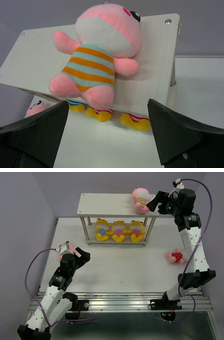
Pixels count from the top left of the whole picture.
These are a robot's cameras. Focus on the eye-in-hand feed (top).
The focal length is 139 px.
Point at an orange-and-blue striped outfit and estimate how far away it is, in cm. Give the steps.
Position in the image: (98, 59)
Endpoints: (71, 57), (113, 85)
Size in the image = sqrt((113 - 71)^2 + (85 - 57)^2) = 50 px
Physical size: about 7.5 cm
Distance = focal length * physical size / size in the image = 139 * 7.5 / 50 = 20.9 cm
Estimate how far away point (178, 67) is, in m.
0.574
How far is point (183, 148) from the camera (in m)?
0.075
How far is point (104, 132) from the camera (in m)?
0.585
